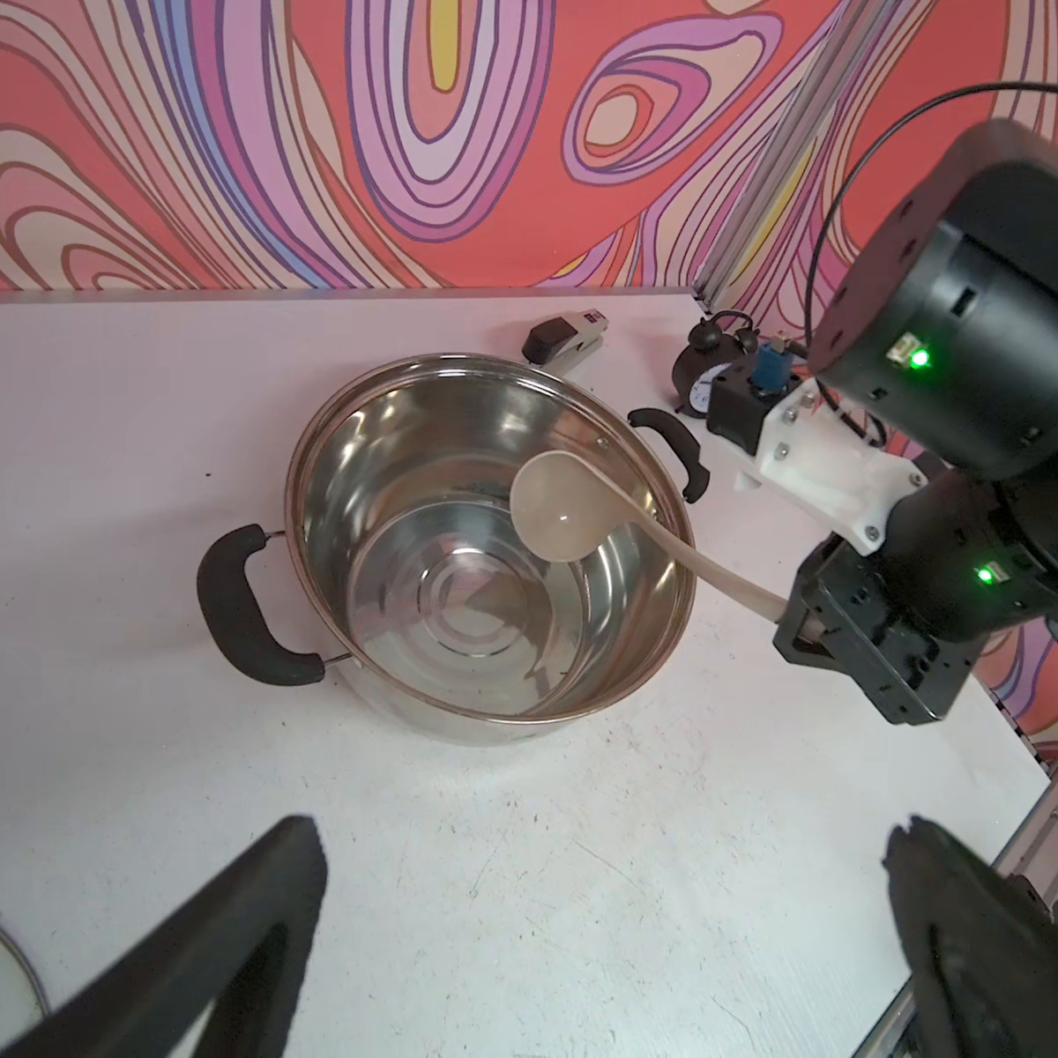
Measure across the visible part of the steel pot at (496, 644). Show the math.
Physical span ≈ 25.1 cm
Edge pixels: (286, 490), (689, 613)
Apparent span = sqrt((689 - 286)^2 + (613 - 490)^2) = 421 px
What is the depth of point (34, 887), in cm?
28.8
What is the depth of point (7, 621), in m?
0.341
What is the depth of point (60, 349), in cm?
44.3
